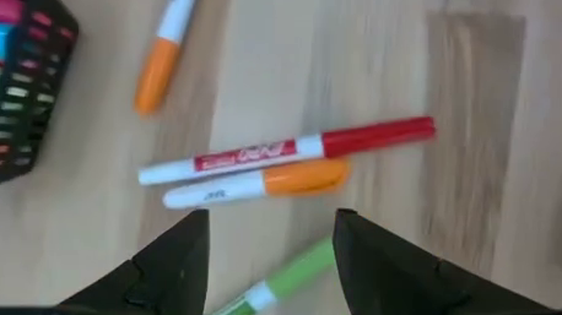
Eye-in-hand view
Work out where to send the fingers, relative to themselves, to reach the green marker near (307, 266). Use mm.
=> Relative to the gripper's fingertips, the green marker near (307, 266) is positioned 21 millimeters right, 51 millimeters down and 56 millimeters forward.
Along the tool's pointing axis, how far past the tip is the orange marker near (315, 177)? Use mm.
=> To be level with the orange marker near (315, 177), the gripper must still advance 66 millimeters.
Is the orange marker near (315, 177) left or right of the gripper, and by how much? Use mm.
=> Laterally, the orange marker near (315, 177) lies away from the gripper tips by 24 millimeters right.
